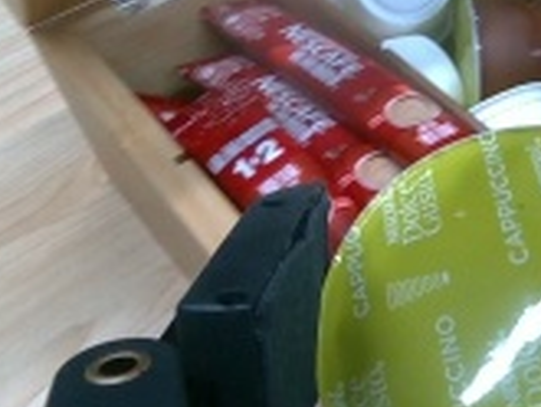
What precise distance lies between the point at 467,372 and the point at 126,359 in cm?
3.3

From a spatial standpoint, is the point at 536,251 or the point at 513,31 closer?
the point at 536,251

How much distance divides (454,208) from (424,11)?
0.588 ft

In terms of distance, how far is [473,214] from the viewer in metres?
0.077

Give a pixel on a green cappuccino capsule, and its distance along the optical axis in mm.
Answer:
[532, 333], 69 mm

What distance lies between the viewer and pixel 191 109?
212 mm

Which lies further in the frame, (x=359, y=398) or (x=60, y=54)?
(x=60, y=54)

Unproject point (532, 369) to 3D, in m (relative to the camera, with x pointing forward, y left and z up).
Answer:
(0.067, -0.026, -0.017)

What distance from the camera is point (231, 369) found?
2.81 inches

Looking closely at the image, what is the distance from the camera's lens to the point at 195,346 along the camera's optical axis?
72 millimetres

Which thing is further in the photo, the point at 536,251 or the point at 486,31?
the point at 486,31

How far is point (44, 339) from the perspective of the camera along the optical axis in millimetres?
263

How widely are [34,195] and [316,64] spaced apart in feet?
0.457

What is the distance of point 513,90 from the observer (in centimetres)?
21.4

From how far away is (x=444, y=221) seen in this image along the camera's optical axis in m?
0.079

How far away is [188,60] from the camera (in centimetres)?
26.1

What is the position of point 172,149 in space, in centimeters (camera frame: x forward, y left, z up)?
(20.2, 2.5, 1.5)

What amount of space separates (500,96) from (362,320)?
156mm
